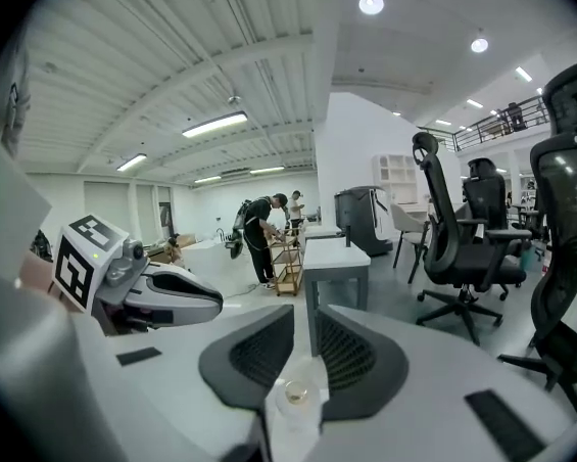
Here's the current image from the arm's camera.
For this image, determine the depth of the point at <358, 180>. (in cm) about 296.0 centimetres
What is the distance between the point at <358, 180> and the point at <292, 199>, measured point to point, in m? about 1.797 metres
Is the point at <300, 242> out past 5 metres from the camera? no
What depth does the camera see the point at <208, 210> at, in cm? about 512.8 centimetres
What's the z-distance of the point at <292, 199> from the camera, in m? about 4.105 metres
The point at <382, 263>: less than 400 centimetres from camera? yes
